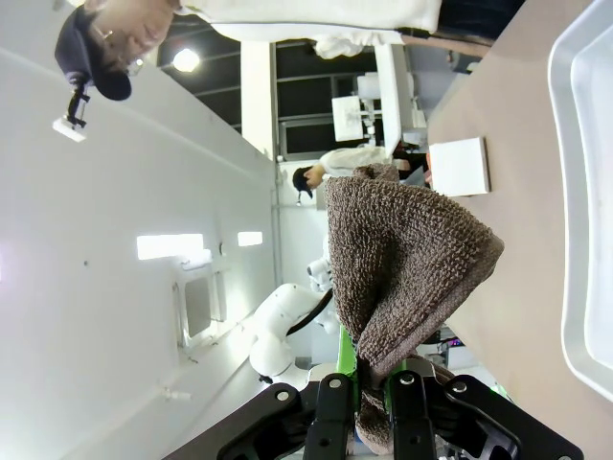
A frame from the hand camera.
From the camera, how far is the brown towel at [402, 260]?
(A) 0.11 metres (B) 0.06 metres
(A) 0.11 metres
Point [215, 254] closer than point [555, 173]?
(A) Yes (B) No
(B) No
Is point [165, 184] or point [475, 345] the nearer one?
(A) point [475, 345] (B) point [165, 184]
(A) point [475, 345]
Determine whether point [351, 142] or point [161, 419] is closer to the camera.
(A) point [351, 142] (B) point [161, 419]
(B) point [161, 419]
